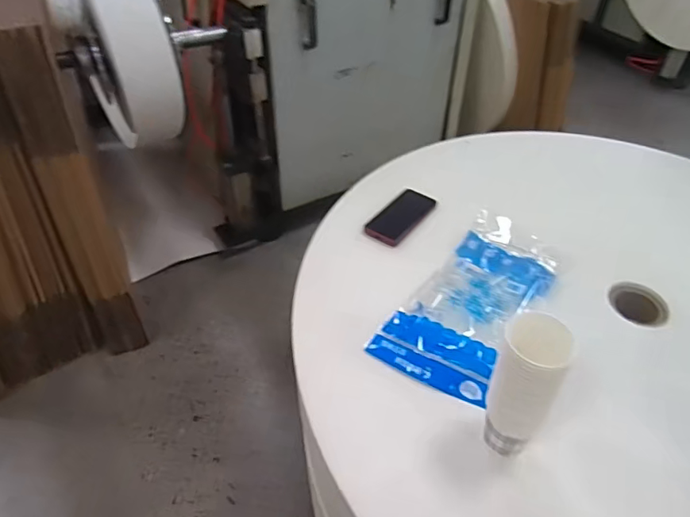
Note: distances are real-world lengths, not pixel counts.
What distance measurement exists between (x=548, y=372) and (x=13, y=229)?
111.3cm

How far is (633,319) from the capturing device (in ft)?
2.661

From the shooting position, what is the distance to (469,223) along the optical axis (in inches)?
36.65

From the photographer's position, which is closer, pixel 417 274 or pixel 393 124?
pixel 417 274

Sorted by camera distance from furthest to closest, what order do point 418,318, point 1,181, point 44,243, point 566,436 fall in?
point 44,243 > point 1,181 > point 418,318 > point 566,436

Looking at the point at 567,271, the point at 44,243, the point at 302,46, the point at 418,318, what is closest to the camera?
the point at 418,318

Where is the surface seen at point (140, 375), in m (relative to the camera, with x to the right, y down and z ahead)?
(-0.533, 0.306, 1.395)

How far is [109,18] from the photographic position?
105.8 cm

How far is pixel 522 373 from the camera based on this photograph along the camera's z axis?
0.508 metres

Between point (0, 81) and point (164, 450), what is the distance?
853 mm

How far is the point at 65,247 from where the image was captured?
120.1cm

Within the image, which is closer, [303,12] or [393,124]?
[303,12]

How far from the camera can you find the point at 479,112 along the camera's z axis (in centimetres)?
179.0

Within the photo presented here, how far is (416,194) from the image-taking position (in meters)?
1.011

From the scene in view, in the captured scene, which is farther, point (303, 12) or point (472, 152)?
point (303, 12)

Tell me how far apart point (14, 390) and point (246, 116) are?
923 mm

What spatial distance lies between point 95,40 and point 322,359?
0.849 metres

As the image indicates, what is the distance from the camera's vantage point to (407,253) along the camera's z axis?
0.892 meters

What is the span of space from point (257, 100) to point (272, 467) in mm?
917

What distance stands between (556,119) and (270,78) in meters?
1.036

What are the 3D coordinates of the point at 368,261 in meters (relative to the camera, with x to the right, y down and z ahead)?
(0.042, 0.004, 0.880)

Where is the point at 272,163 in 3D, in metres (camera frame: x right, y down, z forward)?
(-0.208, -0.280, 1.502)

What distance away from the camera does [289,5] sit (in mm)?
1215
